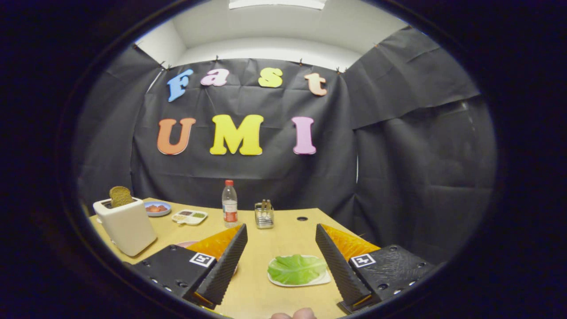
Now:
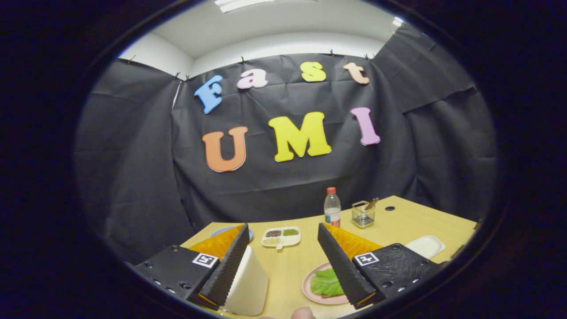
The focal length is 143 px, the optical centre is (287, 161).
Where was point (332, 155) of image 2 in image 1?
[262, 158]
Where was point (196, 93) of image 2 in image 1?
[169, 82]
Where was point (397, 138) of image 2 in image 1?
[339, 153]
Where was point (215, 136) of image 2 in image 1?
[169, 122]
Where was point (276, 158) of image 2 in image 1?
[211, 151]
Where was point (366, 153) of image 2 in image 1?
[298, 161]
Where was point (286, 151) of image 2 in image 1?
[220, 146]
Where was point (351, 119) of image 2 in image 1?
[290, 127]
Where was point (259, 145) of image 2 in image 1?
[201, 137]
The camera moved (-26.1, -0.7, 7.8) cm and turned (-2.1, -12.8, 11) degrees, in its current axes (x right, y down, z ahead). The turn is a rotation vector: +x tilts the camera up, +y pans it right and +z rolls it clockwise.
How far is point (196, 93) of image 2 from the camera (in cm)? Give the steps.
Match in image 1: (169, 82)
Lens distortion: too large to triangulate
Depth by eye ≈ 83.6 cm
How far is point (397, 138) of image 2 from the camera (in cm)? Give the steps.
Match in image 1: (339, 153)
Lens distortion: too large to triangulate
Depth by eye ≈ 82.2 cm
